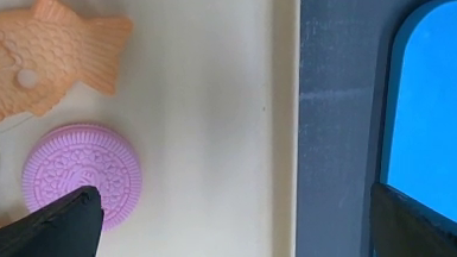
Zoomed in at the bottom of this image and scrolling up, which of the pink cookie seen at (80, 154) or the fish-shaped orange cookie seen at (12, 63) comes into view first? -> The pink cookie.
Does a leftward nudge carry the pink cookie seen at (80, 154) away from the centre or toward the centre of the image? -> Away from the centre.
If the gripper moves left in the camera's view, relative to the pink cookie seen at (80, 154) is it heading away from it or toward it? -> Toward it.
